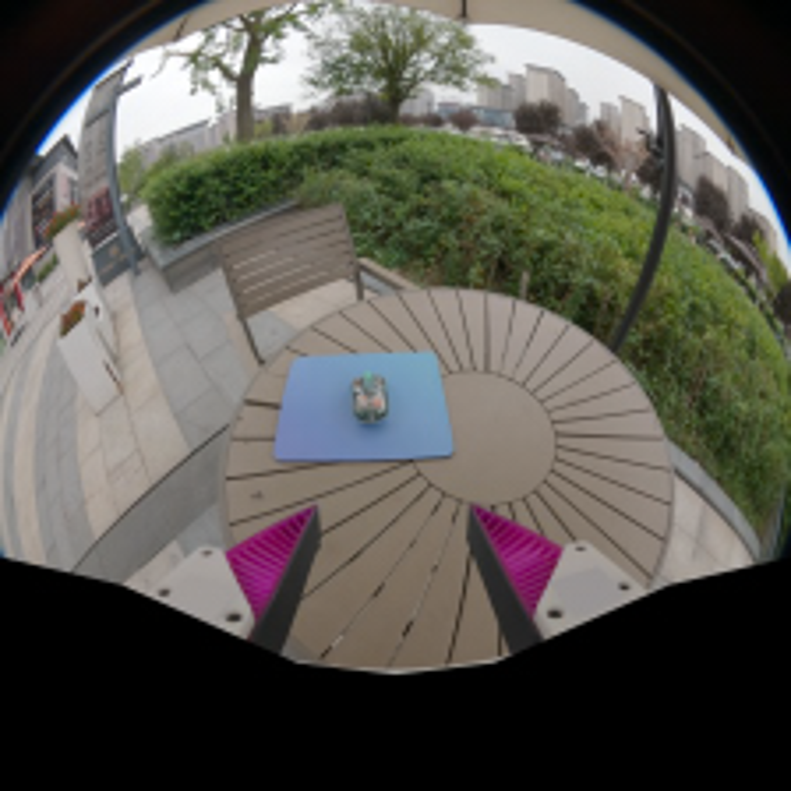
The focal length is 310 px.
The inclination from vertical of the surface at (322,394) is 89 degrees.
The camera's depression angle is 50 degrees.
